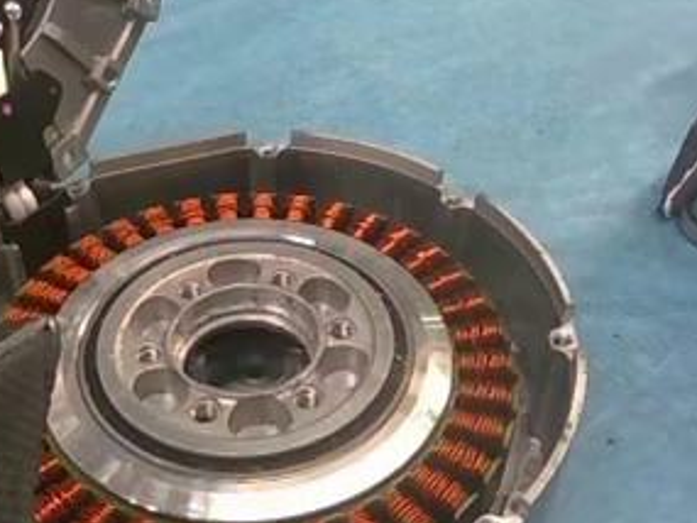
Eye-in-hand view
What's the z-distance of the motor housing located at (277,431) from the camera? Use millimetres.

Somewhere near 132 mm.

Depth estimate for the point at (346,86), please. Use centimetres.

About 25.7 cm from the camera.

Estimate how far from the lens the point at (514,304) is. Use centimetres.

Its depth is about 15.1 cm.

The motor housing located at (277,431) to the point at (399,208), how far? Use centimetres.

Close to 4.9 cm.

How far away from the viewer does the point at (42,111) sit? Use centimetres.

Its depth is about 14.9 cm.

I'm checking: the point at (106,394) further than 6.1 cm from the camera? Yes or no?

Yes.

